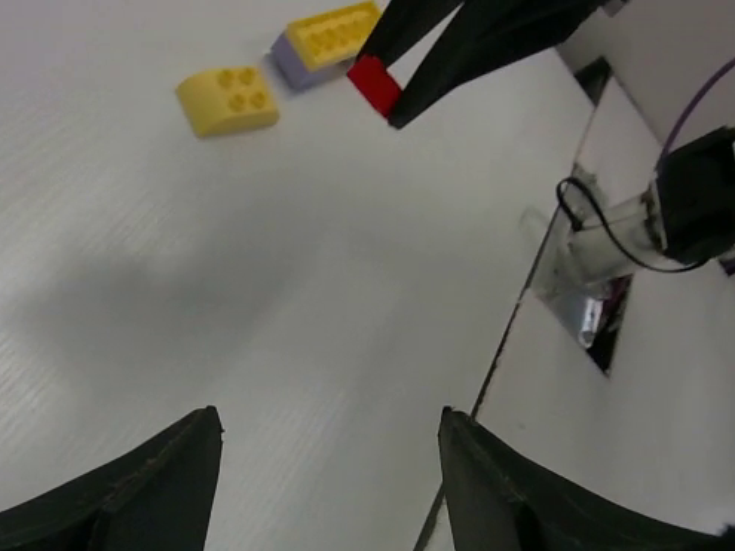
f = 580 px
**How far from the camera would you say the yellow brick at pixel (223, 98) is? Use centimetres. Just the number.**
34.9

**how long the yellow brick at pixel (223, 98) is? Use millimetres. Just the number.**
55

